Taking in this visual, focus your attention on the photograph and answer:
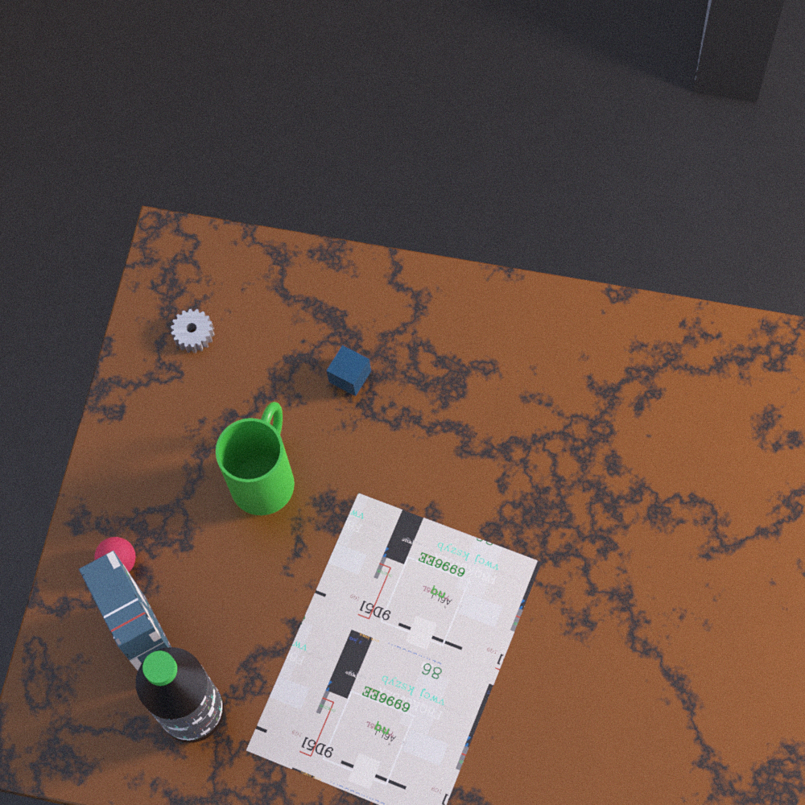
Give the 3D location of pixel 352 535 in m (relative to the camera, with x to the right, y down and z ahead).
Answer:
(-0.054, 0.142, 1.910)

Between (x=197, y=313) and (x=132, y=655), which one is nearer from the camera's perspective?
(x=132, y=655)

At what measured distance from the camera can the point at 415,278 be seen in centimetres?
201.7

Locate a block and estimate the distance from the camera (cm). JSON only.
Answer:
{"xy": [348, 370], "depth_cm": 194.3}

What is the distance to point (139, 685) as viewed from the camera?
1708 millimetres

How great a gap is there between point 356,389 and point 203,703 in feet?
1.320

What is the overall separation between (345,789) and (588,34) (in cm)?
173.0

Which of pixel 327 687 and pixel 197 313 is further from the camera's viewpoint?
pixel 197 313

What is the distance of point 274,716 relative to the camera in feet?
6.049

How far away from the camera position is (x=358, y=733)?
72.19 inches

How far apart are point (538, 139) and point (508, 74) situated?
13.9 centimetres

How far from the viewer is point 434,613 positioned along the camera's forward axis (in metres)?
1.876

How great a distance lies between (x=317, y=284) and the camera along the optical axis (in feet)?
6.625

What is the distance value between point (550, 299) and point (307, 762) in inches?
22.67

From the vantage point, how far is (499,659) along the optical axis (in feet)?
6.086

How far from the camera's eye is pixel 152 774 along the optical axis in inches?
71.98

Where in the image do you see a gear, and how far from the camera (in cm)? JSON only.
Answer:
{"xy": [194, 337], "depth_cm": 198.3}

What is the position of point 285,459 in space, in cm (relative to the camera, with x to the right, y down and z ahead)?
(-12.1, 5.9, 185.1)

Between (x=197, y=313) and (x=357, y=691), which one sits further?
(x=197, y=313)
